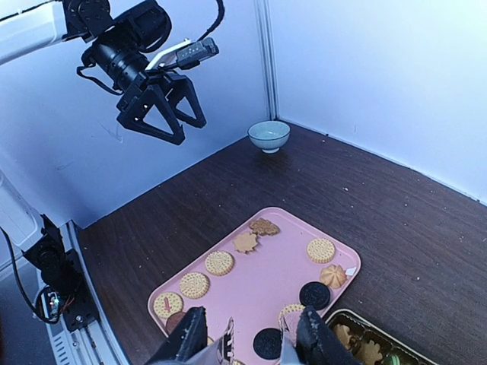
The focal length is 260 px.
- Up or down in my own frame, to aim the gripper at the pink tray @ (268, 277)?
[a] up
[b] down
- b
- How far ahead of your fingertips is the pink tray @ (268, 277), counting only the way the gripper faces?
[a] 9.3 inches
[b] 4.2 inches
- a
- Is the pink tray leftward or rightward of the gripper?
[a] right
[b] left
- a
